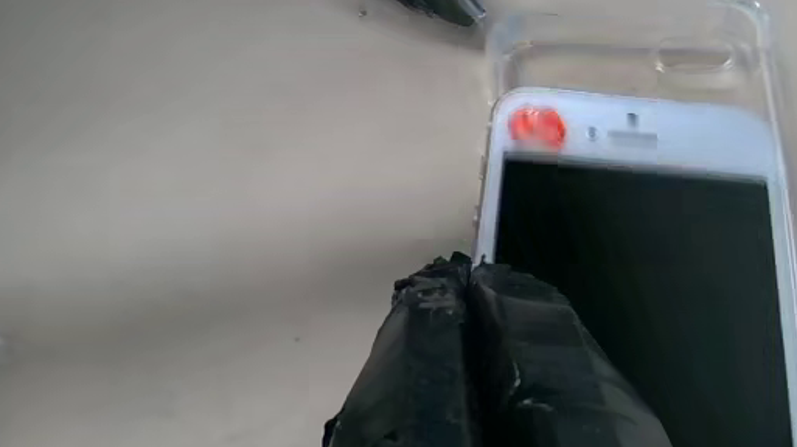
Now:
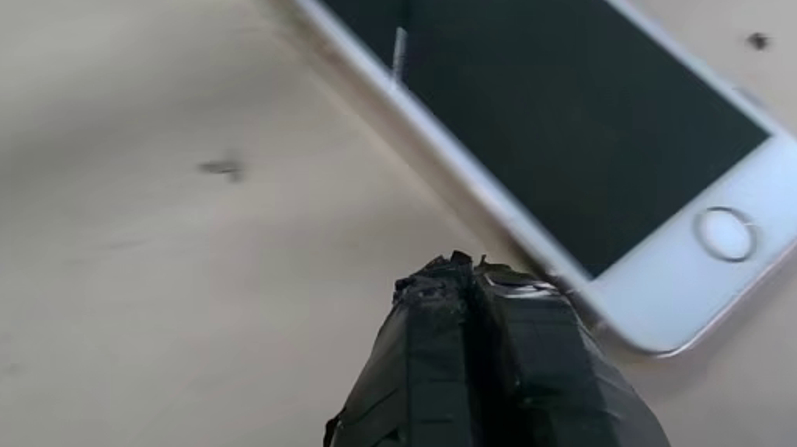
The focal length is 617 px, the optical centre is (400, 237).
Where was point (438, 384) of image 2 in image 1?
on the gripper
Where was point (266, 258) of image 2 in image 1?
hidden
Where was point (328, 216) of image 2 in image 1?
hidden
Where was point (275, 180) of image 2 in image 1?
hidden
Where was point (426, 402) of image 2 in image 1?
on the gripper
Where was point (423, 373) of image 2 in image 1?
on the gripper
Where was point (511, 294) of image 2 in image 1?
on the gripper
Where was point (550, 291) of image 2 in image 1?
on the gripper
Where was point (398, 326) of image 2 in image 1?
on the gripper
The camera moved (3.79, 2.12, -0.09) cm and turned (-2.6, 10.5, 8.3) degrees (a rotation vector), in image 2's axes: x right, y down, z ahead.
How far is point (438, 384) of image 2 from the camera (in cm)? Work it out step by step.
In image 1: it moves with the camera, so can't triangulate
Depth by eye ≈ 6.4 cm
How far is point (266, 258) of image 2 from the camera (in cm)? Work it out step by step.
In image 1: hidden, so can't triangulate
Depth by eye ≈ 11.9 cm
